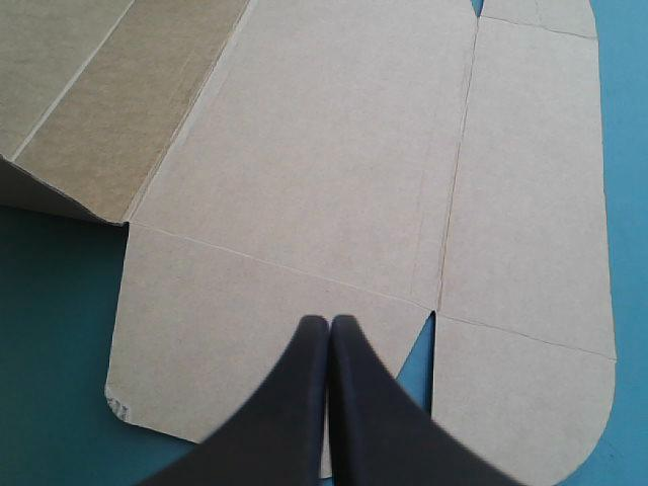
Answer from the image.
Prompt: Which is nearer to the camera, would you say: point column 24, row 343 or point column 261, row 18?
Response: point column 24, row 343

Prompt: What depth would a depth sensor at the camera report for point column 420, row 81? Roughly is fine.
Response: 15 inches

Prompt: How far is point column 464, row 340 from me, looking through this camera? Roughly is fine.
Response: 11 inches

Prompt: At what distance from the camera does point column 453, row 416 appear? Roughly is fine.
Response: 10 inches

